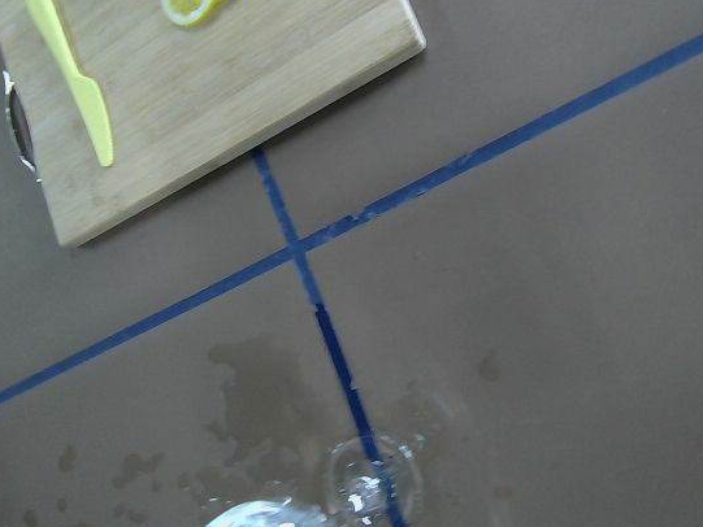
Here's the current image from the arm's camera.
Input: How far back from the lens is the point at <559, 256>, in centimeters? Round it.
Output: Its depth is about 37 centimeters.
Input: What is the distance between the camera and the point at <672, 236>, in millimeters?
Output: 343 millimeters, roughly.
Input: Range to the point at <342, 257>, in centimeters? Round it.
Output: The depth is 42 centimeters.
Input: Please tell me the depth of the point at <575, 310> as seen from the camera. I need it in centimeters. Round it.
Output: Depth: 36 centimeters.
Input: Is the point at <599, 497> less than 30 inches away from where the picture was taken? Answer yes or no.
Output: yes
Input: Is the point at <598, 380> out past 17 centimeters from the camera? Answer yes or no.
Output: yes
